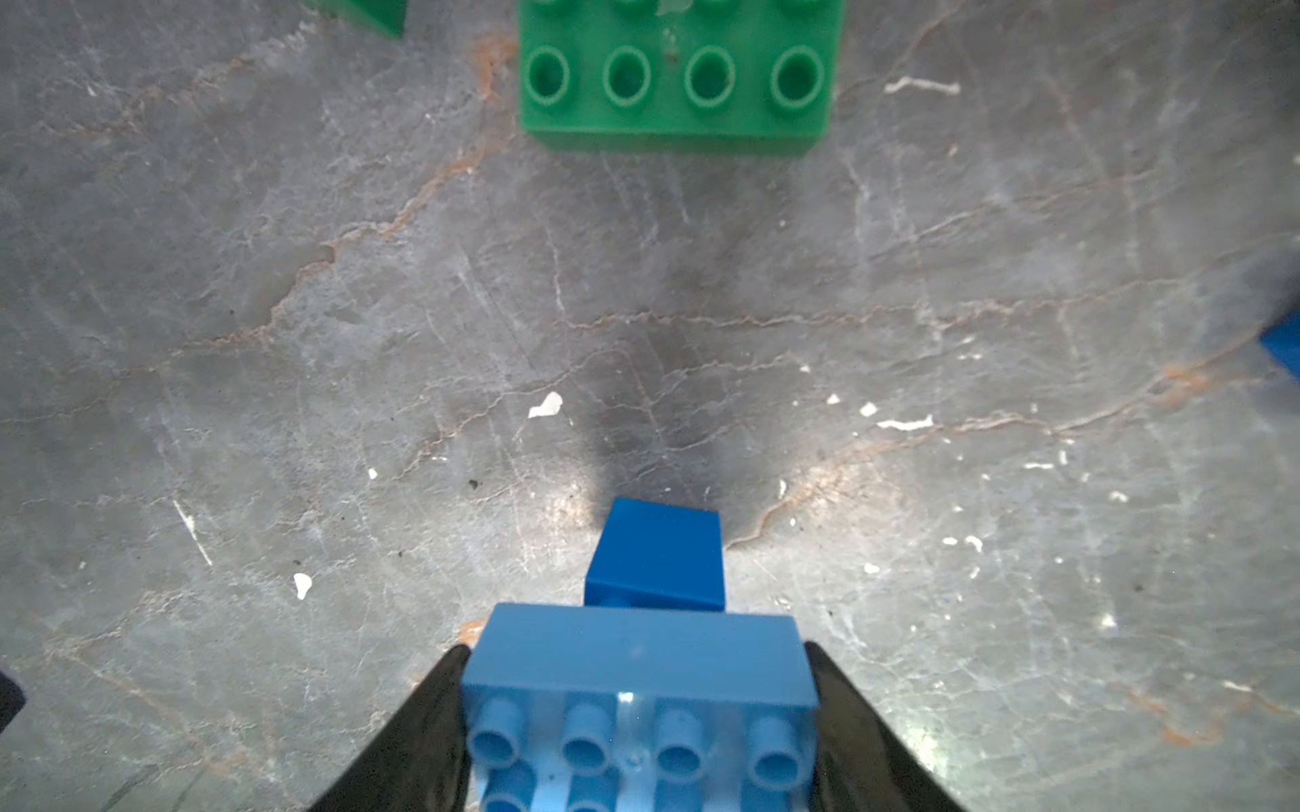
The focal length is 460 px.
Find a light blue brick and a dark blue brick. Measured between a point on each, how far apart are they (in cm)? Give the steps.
Light blue brick: pixel (632, 704), depth ≈ 7.7 cm
Dark blue brick: pixel (657, 555), depth ≈ 11.6 cm
Offset across the image ≈ 1.3 cm
Depth offset = 11.6 − 7.7 = 3.9 cm
Total distance = √(offset across the image² + depth offset²) = √(1.3² + 3.9²) = 4.1 cm
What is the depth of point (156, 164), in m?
0.13
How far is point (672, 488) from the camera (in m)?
0.13
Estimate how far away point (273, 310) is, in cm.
13.8
